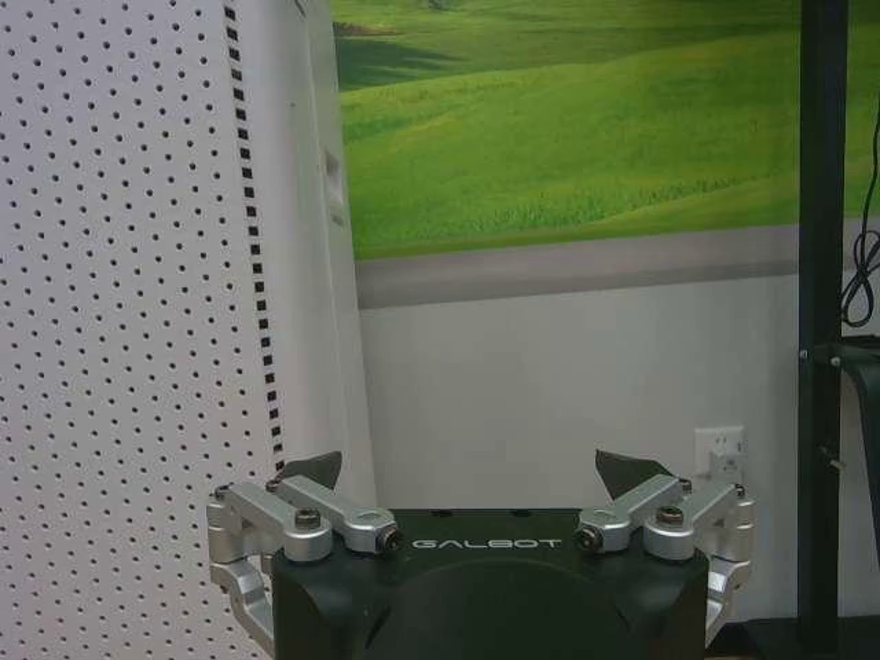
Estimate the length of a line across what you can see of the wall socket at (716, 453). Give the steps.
Actual size ≈ 8.0 cm
Edge pixels: (695, 453), (744, 453)
Size in pixels = 744 − 695 = 49 px
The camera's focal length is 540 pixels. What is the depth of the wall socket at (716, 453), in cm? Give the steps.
Depth = focal length × actual size / size in pixels = 540 × 8.0 / 49 = 88.2 cm
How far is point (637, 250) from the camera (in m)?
0.92
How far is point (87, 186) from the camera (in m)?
0.40
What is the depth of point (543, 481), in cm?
97.5
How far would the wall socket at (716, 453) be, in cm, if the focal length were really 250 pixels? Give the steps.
Depth = focal length × actual size / size in pixels = 250 × 8.0 / 49 = 40.8 cm
